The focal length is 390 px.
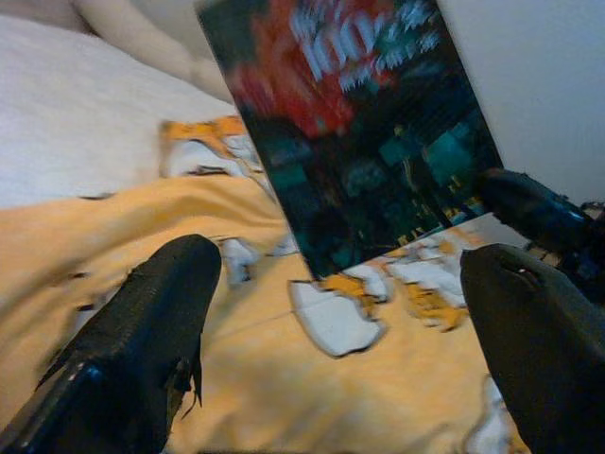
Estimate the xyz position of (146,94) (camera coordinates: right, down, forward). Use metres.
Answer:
(-0.392, -0.318, 0.928)

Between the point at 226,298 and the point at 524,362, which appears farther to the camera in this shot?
the point at 226,298

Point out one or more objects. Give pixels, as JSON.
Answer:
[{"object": "book", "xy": [351, 122]}]

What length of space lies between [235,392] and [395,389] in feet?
0.561

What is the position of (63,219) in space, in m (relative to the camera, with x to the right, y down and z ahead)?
(-0.248, -0.005, 0.386)

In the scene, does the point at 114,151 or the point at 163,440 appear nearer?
the point at 163,440

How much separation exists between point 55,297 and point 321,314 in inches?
10.66

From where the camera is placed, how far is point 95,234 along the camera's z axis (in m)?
0.381

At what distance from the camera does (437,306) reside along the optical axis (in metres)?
0.583

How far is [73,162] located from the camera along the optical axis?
21.13 inches

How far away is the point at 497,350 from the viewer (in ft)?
0.280

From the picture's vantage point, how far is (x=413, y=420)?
1.238 ft

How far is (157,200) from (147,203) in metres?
0.012

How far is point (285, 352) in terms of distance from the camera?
383 mm

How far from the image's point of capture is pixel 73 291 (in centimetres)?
34.1

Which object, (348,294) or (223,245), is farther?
(348,294)

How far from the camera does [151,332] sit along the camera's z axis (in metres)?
0.065

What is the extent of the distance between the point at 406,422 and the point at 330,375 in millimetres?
86
